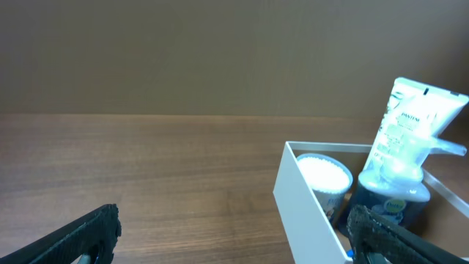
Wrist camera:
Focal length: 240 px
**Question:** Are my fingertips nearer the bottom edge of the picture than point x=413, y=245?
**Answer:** No.

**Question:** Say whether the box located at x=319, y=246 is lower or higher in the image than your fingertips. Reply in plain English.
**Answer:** In the image, the box located at x=319, y=246 appears lower than the fingertips.

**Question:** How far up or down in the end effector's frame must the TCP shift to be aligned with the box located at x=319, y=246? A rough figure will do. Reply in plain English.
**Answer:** It's 14 cm down.

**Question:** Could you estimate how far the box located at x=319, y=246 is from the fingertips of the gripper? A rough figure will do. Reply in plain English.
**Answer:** Around 19 cm, I'd say.

